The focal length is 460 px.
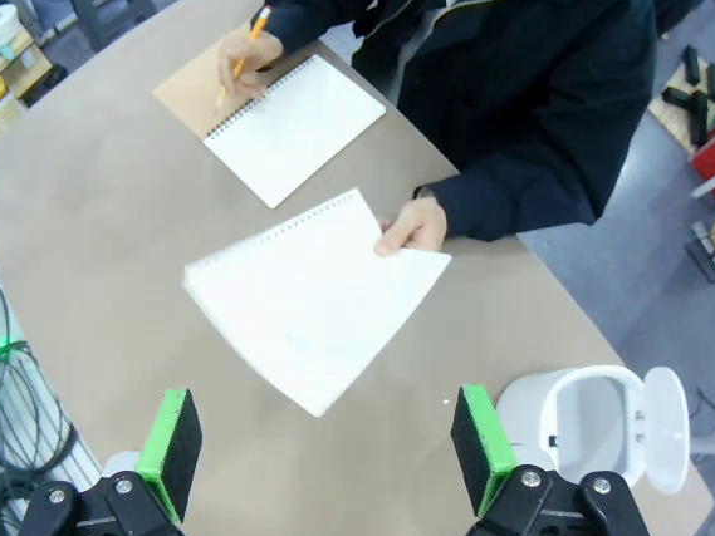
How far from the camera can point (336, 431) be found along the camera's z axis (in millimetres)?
495

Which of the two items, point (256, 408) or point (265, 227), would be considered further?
point (265, 227)

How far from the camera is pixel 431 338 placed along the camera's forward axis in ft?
1.727

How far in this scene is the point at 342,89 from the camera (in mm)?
610

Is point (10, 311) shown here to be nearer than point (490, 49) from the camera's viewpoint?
No

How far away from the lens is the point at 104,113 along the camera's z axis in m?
0.594

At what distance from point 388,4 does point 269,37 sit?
0.194 meters

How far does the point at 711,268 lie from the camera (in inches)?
60.76

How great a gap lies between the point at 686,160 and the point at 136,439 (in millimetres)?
2257

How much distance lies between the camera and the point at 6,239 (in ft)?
1.766

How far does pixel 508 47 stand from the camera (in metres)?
0.473

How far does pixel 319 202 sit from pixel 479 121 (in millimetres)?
248

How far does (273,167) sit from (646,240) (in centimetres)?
159.3

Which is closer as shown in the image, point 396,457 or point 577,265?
point 396,457

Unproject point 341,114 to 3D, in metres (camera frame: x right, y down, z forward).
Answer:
(-0.023, -0.209, 0.599)

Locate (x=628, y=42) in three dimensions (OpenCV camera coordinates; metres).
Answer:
(0.284, -0.243, 0.382)

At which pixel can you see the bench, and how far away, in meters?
(103,192), 0.561 meters

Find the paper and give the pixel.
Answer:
(304,299)

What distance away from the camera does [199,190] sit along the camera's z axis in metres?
0.565
